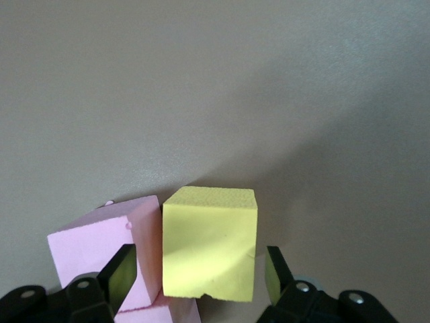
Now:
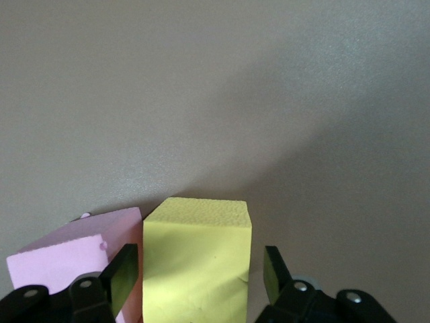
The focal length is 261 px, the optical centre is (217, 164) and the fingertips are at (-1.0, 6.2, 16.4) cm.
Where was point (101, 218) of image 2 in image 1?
[123, 204]
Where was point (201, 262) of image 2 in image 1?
[213, 240]
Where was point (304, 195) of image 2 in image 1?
[307, 184]
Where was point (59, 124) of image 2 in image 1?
[85, 121]
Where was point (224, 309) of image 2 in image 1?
[233, 281]
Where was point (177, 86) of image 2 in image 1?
[189, 85]
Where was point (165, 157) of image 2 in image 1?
[180, 149]
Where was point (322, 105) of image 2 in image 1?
[323, 101]
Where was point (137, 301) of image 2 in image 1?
[158, 274]
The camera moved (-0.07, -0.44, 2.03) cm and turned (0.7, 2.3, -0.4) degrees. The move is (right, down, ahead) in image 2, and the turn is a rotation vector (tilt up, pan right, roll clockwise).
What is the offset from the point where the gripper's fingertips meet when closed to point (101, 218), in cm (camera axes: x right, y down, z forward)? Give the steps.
Same point in image 1: (123, 204)
Lens distortion: small
With the camera's turn undone = (123, 204) rotated by (-0.7, -2.3, 0.4) degrees = (110, 207)
Shift in y = 207 - 218 = -11 px
Pixels from centre = 207 - 164 = 43 px
Depth = (focal length * move down - pixels from centre * move ahead) / shift = (261 * (-0.44) - 43 * 2.03) / (-11) = (-114.84 - 87.29) / (-11) = -202.13 / (-11) = 18.4 cm
Right of the camera = (x - centre x) * depth / focal length = (101 - 217) * 18.4 / 261 = -8.2 cm
Down from the camera = (y - centre y) * depth / focal length = (218 - 164) * 18.4 / 261 = 3.8 cm
Offset = (right, down, depth) - fingertips = (-8.2, 3.8, 18.4) - (-1.0, 6.2, 16.4) = (-7.2, -2.4, 2.0) cm
Between the fingers? no
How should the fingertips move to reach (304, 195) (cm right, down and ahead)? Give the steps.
Same point in image 1: (307, 184)
Lens distortion: small, but there's too little parallax to triangulate reliably
Depth: about 19.6 cm
Right of the camera = (x - centre x) * depth / focal length = (304 - 217) * 19.6 / 261 = 6.5 cm
Down from the camera = (y - centre y) * depth / focal length = (195 - 164) * 19.6 / 261 = 2.3 cm
Offset = (right, down, depth) - fingertips = (6.5, 2.3, 19.6) - (-1.0, 6.2, 16.4) = (7.5, -3.9, 3.2) cm
Between the fingers? no
